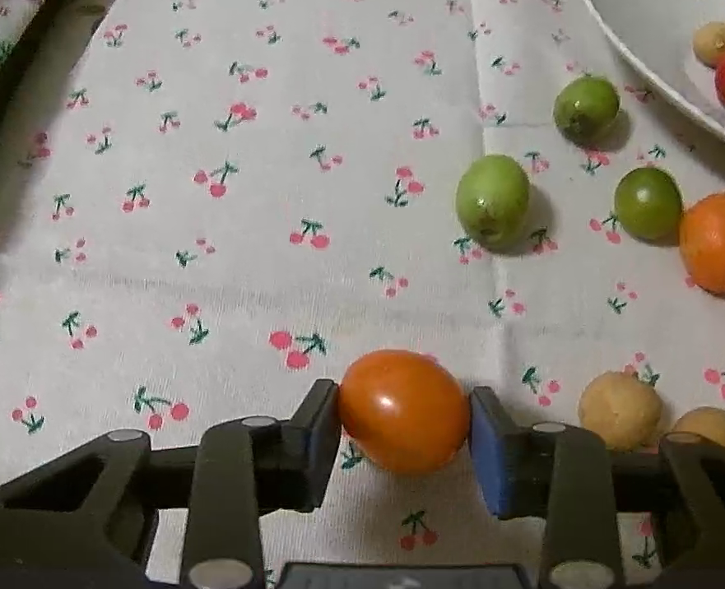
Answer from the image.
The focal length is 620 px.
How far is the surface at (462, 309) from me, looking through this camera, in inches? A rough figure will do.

8 in

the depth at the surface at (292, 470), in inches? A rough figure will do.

4 in

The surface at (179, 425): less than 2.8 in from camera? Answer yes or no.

no

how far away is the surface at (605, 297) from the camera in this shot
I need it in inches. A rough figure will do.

8 in

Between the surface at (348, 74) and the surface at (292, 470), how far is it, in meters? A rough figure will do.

0.20 m

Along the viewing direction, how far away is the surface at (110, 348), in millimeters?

185 mm

